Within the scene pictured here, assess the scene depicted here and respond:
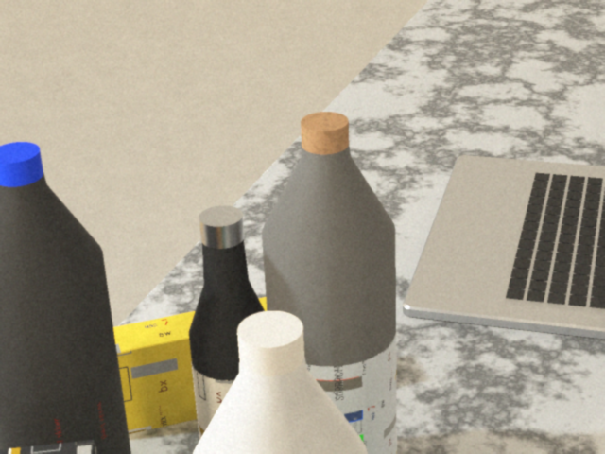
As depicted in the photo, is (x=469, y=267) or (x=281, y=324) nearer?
(x=281, y=324)

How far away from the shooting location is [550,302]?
110.7 cm

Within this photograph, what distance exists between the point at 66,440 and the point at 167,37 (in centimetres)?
356.7

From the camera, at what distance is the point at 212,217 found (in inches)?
32.24

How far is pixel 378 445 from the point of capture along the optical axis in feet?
2.75

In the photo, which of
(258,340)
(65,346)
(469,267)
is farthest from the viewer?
(469,267)

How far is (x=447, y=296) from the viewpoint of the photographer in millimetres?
1125

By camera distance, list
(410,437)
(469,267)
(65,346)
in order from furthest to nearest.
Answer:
1. (469,267)
2. (410,437)
3. (65,346)

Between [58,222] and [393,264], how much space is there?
0.712ft

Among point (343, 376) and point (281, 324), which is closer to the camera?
point (281, 324)

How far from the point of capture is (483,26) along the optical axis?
1.79 metres

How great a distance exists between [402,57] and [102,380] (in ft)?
3.30

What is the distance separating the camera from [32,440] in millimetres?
786

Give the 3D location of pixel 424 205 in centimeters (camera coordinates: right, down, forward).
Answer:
(13.3, -2.3, 130.9)

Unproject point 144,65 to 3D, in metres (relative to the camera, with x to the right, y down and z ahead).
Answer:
(-0.527, -0.536, 4.016)

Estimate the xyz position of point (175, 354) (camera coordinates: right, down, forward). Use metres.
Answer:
(-0.101, 0.101, 0.962)

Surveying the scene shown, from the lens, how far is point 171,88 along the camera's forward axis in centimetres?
383.2

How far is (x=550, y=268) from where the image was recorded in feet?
3.81

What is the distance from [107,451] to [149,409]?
0.17 metres

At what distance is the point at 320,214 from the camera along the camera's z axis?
75.4 cm

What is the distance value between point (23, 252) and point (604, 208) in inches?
28.22

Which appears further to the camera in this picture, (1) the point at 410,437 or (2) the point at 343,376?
(1) the point at 410,437

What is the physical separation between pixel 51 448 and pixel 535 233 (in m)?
0.68
